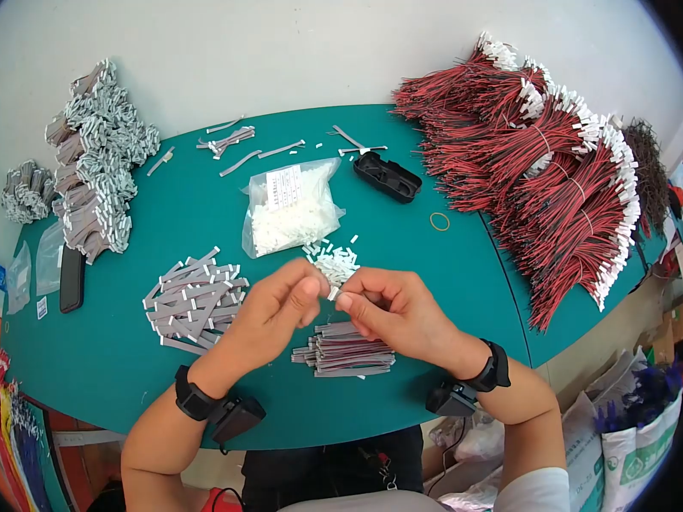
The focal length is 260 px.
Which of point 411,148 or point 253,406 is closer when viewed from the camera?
point 253,406

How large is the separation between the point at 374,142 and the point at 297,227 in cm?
24.7

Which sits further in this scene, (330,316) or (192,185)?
(192,185)

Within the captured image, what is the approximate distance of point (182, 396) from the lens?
19.0 cm

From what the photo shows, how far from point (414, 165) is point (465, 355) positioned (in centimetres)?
33.1

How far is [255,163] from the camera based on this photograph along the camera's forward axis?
0.423 m

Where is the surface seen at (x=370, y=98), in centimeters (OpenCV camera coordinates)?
(6.8, -33.7, 48.8)

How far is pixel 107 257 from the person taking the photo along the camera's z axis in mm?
323

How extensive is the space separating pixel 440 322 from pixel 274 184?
264 millimetres

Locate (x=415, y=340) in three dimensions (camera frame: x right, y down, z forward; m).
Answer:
(0.064, 0.071, 0.208)

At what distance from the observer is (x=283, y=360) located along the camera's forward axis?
0.940ft

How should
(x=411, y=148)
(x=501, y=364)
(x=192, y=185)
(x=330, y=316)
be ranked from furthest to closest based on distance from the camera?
(x=411, y=148) → (x=192, y=185) → (x=330, y=316) → (x=501, y=364)

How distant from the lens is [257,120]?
0.477m

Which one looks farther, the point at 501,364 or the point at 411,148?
the point at 411,148

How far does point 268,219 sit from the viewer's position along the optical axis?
33.0 centimetres

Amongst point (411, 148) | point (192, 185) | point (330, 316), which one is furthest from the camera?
point (411, 148)

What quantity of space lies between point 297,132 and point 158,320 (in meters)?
0.404

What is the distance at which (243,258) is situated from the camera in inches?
13.41

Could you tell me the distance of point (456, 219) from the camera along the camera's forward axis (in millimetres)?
391

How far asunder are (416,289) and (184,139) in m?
0.547

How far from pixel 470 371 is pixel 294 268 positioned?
0.197m

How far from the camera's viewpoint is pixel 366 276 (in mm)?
231

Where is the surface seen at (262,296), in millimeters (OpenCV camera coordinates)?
(-68, 36, 217)
